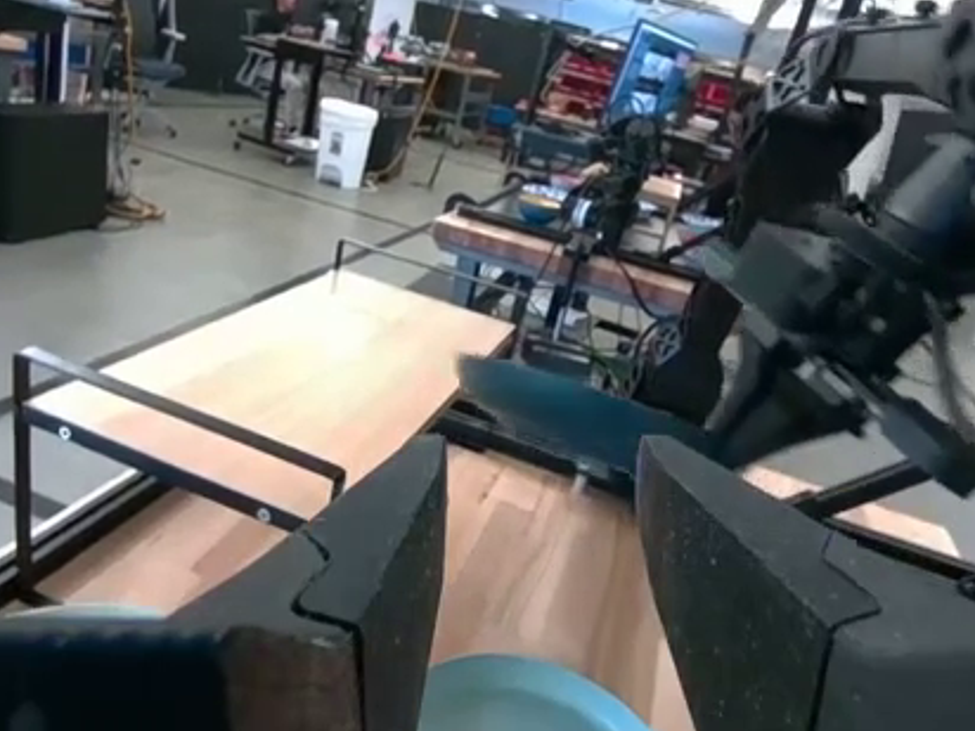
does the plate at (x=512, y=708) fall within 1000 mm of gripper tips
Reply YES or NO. YES.
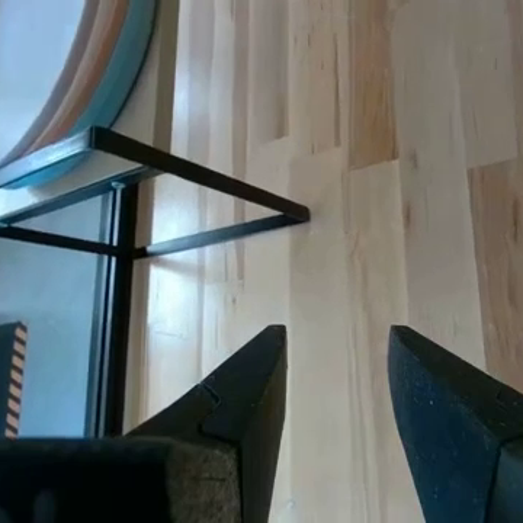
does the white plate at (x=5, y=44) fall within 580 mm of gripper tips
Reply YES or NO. YES.
